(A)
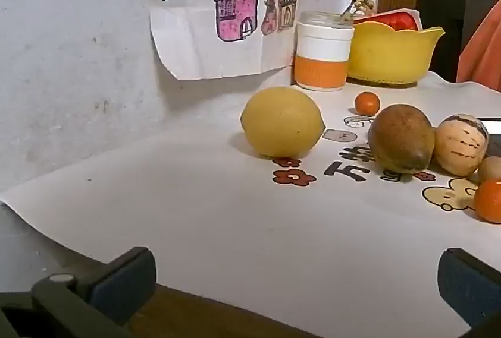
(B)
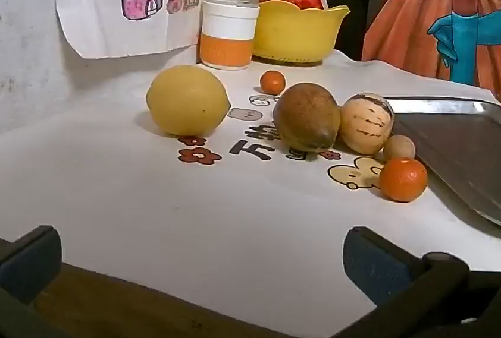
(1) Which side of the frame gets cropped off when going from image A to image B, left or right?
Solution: left
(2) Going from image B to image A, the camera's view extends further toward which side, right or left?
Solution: left
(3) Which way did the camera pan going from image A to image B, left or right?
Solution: right
